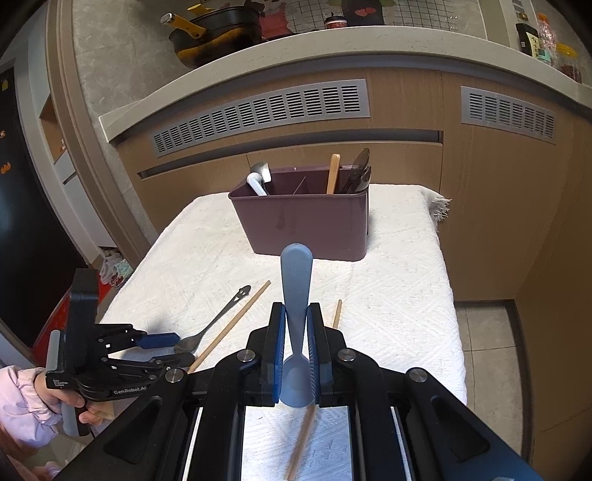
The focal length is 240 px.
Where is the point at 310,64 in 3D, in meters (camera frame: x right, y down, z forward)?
(0.027, -0.337, 0.358)

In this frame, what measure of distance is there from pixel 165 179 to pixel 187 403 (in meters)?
0.730

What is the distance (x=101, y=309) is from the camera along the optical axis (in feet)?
3.559

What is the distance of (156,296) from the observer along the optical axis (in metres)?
0.335

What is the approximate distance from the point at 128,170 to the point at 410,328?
90.2 centimetres

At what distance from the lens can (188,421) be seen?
0.050 meters

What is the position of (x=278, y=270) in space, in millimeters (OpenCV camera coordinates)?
(-24, 42, 333)

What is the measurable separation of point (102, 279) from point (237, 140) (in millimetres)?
1512

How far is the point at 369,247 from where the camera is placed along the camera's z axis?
1.086 feet

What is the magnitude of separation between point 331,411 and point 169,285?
31.5cm

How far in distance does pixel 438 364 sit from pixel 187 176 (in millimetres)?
693

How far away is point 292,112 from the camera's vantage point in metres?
0.431

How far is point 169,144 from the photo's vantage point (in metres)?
0.547

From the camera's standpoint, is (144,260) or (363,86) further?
(144,260)

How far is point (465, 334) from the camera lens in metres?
0.607

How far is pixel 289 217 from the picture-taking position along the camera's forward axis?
0.298 meters

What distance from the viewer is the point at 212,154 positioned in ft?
1.811

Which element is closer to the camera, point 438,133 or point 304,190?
point 304,190

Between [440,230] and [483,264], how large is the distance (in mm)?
203

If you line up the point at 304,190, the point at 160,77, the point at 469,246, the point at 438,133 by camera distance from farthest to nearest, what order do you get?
1. the point at 160,77
2. the point at 469,246
3. the point at 438,133
4. the point at 304,190

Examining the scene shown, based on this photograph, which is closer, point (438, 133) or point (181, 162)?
point (438, 133)

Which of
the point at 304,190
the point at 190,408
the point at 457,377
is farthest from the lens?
the point at 304,190

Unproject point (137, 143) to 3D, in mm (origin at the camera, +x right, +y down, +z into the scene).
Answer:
(-492, -307, 568)
